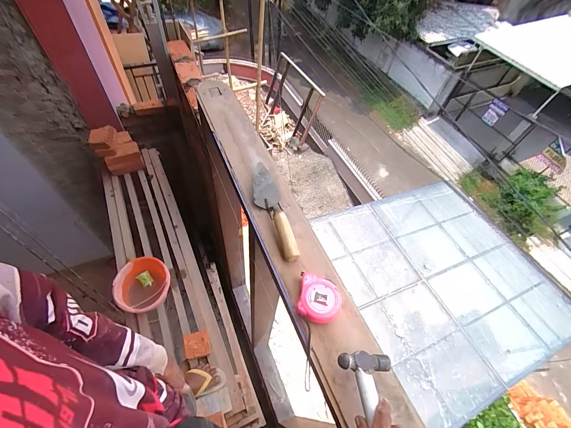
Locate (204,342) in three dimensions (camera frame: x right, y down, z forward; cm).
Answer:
(-38.3, 60.1, 129.4)

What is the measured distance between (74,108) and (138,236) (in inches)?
37.43

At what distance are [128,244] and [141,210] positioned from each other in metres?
0.347

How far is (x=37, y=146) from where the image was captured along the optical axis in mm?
1923

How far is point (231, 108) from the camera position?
926 mm

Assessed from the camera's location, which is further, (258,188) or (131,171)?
(131,171)

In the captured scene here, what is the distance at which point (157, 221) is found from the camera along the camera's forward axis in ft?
6.509

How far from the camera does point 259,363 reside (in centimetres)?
238.9

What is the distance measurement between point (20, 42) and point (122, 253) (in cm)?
125.2

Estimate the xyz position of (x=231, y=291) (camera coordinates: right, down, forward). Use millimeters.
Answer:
(-552, 780, 2790)

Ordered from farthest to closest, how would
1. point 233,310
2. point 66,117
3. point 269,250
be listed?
1. point 233,310
2. point 66,117
3. point 269,250

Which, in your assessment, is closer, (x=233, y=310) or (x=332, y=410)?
(x=332, y=410)

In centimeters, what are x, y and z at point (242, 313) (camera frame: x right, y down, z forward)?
(-41.7, 95.8, 267.5)

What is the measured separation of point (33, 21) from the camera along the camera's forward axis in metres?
1.356

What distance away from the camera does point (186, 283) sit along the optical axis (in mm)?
1496

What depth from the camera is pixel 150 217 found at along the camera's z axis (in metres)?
2.010

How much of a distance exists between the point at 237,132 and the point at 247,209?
32.6 centimetres

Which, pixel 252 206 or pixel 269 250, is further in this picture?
pixel 252 206

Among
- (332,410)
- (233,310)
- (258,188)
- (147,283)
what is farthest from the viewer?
(233,310)

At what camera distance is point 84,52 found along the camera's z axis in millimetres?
1583

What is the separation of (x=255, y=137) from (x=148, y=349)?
669mm

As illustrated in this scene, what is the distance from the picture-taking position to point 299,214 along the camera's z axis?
0.717m

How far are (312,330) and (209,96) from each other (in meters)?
0.865
